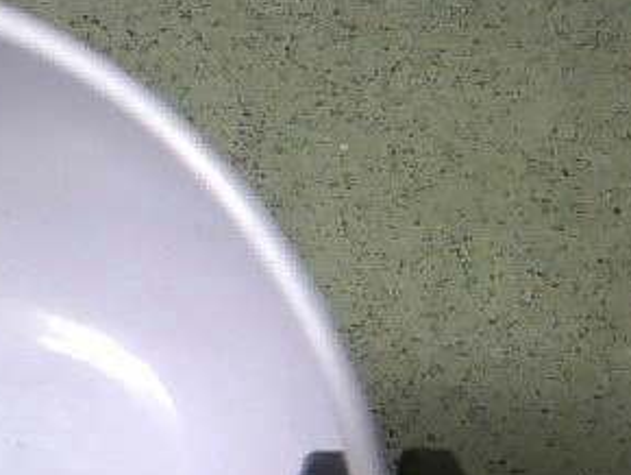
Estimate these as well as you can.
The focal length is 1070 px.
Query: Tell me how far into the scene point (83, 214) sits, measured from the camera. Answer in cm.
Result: ~15.2 centimetres
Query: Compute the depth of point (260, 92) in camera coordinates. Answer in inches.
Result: ~18.7 inches
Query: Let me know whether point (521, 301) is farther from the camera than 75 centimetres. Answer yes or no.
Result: No
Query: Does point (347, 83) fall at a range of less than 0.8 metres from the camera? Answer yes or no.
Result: Yes
